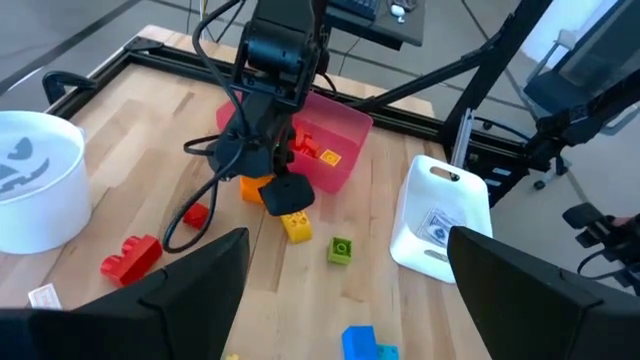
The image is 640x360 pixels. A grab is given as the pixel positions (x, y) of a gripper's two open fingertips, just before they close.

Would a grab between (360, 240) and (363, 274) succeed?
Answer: No

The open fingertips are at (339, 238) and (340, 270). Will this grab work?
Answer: Yes

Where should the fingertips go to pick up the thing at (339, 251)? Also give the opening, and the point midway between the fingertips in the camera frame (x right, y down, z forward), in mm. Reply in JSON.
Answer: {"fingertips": [[321, 250], [354, 256]], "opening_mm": 53, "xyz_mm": [23, 107, 492]}

